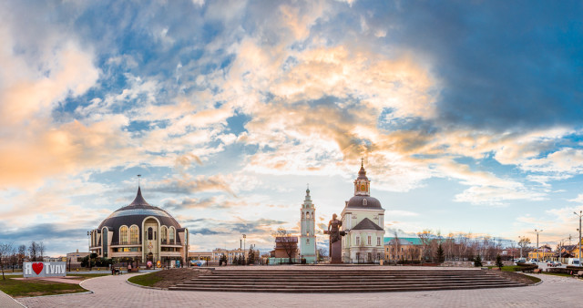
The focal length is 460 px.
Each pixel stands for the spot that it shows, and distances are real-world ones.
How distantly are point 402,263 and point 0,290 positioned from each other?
58.9 m

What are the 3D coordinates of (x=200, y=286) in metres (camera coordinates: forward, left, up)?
(27.41, 5.37, -7.85)

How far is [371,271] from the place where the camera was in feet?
97.1

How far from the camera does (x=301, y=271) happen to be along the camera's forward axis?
29234 millimetres

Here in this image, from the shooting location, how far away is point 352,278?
27344 mm

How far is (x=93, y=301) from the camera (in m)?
21.4

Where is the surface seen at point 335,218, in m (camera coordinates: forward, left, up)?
(43.66, -4.17, -6.06)

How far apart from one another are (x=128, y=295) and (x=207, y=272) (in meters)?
7.07

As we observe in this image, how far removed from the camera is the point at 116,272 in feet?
160

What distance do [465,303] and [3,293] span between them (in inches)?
866

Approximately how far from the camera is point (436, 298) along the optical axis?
73.3 feet

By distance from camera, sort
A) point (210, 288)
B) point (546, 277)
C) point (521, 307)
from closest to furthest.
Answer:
point (521, 307) → point (210, 288) → point (546, 277)

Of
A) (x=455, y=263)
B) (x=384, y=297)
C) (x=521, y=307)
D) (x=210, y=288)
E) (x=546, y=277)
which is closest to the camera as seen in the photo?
(x=521, y=307)

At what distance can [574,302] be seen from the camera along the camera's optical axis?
21031mm

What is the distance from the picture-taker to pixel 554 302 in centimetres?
2138

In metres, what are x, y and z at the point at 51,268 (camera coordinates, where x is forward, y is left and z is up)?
(35.56, 18.45, -8.79)

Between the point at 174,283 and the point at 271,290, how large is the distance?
23.8 ft

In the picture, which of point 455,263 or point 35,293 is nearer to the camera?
point 35,293

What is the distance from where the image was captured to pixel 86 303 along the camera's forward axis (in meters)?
20.3

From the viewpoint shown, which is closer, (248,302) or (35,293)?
(248,302)

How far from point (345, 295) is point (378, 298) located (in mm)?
1992

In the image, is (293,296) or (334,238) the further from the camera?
(334,238)

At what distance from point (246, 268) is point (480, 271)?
56.7ft
